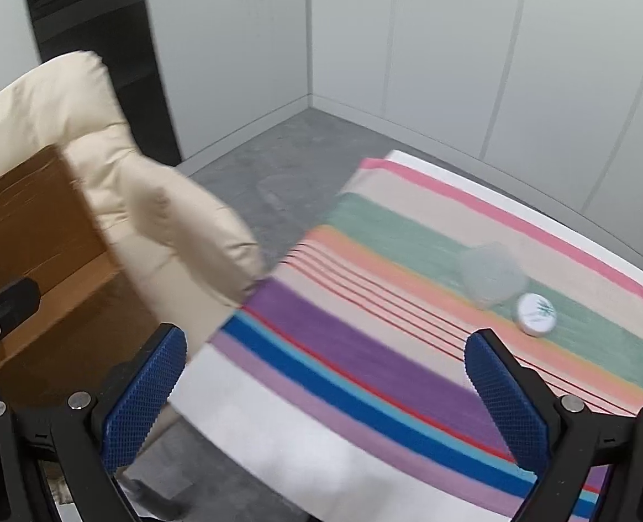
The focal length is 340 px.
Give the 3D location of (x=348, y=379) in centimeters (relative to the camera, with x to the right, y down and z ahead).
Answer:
(2.8, 12.4, 34.0)

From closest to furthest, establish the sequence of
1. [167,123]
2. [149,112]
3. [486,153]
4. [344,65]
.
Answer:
[149,112] < [167,123] < [486,153] < [344,65]

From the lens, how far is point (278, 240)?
3.520ft

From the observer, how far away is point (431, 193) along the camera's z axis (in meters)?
0.518

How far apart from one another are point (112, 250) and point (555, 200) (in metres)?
1.373

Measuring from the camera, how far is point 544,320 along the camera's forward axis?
0.354m

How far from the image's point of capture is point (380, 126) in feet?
4.671

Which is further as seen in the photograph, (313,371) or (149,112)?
(149,112)

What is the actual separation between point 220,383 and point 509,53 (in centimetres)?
120.4

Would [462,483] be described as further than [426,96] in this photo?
No

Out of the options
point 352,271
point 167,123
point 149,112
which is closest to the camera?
point 352,271

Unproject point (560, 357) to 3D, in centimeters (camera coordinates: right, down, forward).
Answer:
(29.7, 12.8, 33.6)

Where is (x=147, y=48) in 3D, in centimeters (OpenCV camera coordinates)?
(-55.9, -66.2, 82.0)

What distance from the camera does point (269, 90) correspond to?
4.454ft

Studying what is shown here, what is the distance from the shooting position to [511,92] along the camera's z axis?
93.7cm

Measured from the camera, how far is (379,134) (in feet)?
4.747

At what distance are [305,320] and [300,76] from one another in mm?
1415

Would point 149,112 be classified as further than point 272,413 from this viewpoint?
Yes

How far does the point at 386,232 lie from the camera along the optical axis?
467 millimetres

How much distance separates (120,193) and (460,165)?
1239 millimetres

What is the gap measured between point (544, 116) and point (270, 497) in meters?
1.369

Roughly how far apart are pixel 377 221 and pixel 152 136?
959mm

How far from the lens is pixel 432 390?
32.8 cm
